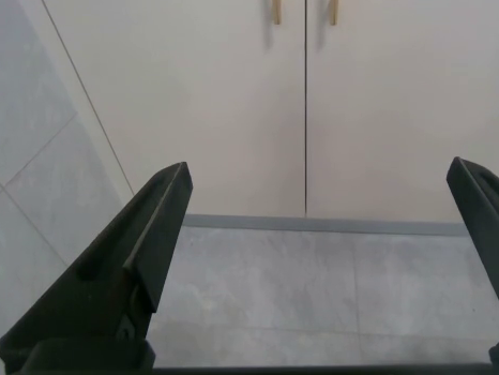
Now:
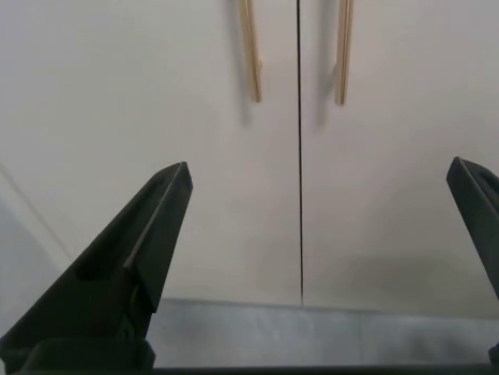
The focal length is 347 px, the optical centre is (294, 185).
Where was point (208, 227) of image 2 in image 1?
[238, 131]
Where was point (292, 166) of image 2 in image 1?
[300, 75]
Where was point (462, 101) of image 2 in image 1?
[408, 23]
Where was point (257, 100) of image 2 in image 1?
[277, 22]
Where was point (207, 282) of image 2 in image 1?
[232, 187]
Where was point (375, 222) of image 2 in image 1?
[357, 124]
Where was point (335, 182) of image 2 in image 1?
[329, 88]
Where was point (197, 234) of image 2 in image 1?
[229, 137]
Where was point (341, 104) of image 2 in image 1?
[331, 23]
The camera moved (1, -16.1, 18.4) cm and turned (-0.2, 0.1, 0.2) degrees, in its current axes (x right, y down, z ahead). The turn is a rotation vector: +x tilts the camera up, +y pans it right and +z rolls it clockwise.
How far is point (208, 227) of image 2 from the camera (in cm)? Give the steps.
Match in image 1: (238, 131)
Lens distortion: small
With the camera's turn undone = (238, 131) rotated by (0.2, -0.1, -0.2) degrees = (237, 130)
Parallax in y = 130 − 227 = -97 px
Pixels from centre = 130 − 185 = -55 px
Depth = (focal length × move down − pixels from centre × move ahead) ÷ parallax = (347 × (-16.1) − (-55) × 18.4) ÷ (-97) = (-5586.7 − (-1012)) ÷ (-97) = -4574.7 ÷ (-97) = 47.2 cm
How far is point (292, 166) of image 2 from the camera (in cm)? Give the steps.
Match in image 1: (300, 75)
Lens distortion: small
With the camera's turn undone = (300, 75) rotated by (0.2, -0.1, -0.2) degrees = (299, 74)
Parallax in y = 74 − 166 = -92 px
Pixels from centre = 74 − 185 = -111 px
Depth = (focal length × move down − pixels from centre × move ahead) ÷ parallax = (347 × (-16.1) − (-111) × 18.4) ÷ (-92) = (-5586.7 − (-2042.4)) ÷ (-92) = -3544.3 ÷ (-92) = 38.5 cm
